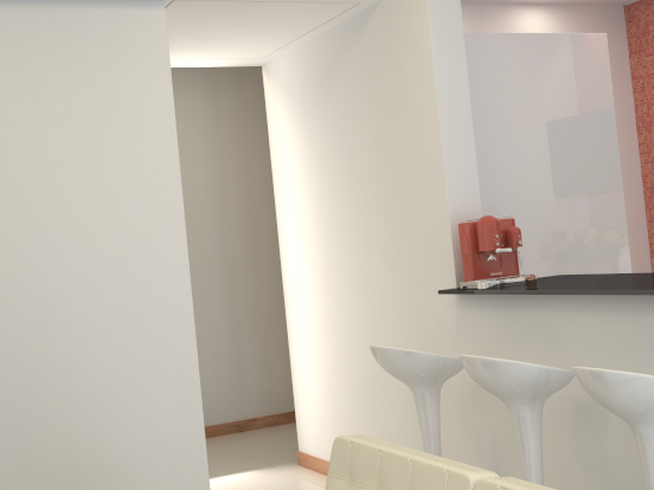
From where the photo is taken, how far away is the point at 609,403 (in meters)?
3.31

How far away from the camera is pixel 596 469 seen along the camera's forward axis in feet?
13.9

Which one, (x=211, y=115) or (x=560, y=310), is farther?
(x=211, y=115)

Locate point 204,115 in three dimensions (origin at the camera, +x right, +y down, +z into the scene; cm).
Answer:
(-103, -109, 883)

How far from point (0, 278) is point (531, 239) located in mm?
2659

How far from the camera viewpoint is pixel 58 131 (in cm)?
495

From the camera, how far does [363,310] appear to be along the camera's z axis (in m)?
6.13

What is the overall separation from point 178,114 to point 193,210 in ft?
2.65

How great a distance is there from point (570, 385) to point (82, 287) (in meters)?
2.27

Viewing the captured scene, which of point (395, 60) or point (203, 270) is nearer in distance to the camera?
point (395, 60)

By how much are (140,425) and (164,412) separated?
125 millimetres

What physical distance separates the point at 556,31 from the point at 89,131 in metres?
4.39

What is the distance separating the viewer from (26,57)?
16.1 ft

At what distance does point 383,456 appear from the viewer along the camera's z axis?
2813 mm

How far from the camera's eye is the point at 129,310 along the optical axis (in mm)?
5050

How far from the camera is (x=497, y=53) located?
18.0 feet

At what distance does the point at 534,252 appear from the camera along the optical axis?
5538mm

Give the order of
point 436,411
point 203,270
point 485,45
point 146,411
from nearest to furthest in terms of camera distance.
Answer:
point 436,411 → point 146,411 → point 485,45 → point 203,270

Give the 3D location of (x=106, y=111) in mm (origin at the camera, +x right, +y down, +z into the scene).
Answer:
(-1051, -637, 5040)

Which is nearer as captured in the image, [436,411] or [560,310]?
[560,310]

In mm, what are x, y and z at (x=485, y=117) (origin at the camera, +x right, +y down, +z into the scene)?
(829, -668, 5444)

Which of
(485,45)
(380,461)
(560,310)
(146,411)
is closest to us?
(380,461)

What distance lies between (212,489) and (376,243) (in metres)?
2.08
